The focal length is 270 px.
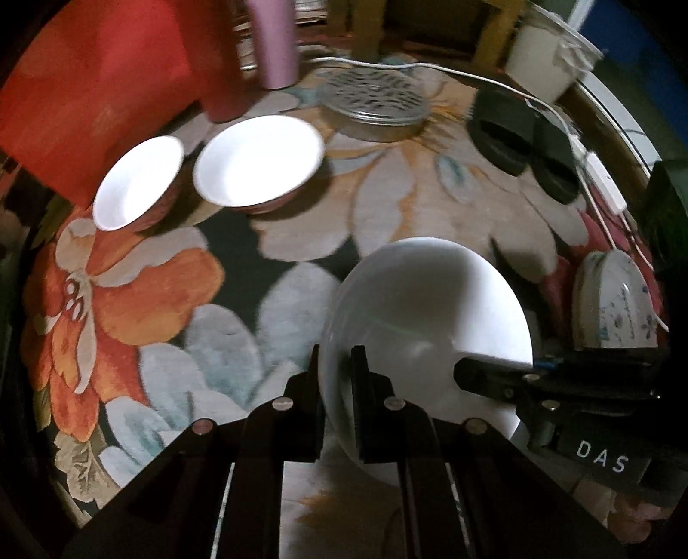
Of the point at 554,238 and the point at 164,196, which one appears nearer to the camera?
the point at 164,196

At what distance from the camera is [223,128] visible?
0.878 feet

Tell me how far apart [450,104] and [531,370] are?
15.59 inches

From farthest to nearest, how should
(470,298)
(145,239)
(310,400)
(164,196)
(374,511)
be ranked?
(145,239), (164,196), (374,511), (470,298), (310,400)

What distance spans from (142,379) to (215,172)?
0.654ft

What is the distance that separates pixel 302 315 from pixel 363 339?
8.3 centimetres

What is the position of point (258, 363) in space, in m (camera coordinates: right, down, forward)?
(-0.066, 0.060, 0.193)

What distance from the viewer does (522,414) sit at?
0.266ft

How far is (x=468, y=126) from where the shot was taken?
0.944 ft

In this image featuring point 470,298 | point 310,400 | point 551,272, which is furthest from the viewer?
point 551,272

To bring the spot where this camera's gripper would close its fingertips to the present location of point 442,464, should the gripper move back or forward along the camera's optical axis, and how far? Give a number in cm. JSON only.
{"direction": "back", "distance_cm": 7.9}

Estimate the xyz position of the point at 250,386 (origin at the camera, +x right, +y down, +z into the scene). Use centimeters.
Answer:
(-7.2, 7.8, 18.7)

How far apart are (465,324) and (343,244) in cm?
12.7

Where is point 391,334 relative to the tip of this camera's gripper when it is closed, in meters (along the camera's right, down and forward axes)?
(0.027, -0.008, 0.012)

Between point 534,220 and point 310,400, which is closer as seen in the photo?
point 310,400

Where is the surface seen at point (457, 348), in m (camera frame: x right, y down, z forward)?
(0.065, 0.035, 0.138)

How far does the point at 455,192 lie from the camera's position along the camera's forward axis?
25.5 centimetres

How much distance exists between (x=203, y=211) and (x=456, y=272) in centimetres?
23.1

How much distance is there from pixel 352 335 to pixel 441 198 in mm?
195

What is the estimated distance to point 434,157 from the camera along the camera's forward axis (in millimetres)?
269

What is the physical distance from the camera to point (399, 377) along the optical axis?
13.9 centimetres

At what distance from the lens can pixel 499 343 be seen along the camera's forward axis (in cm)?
12.1

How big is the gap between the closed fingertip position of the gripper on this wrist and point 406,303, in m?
0.044

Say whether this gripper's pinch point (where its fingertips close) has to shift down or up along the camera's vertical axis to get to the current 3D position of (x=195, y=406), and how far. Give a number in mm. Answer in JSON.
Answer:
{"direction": "down", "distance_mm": 64}

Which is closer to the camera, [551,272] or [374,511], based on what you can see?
[374,511]

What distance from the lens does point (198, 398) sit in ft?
0.588

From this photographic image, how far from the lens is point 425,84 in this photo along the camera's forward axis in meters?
0.327
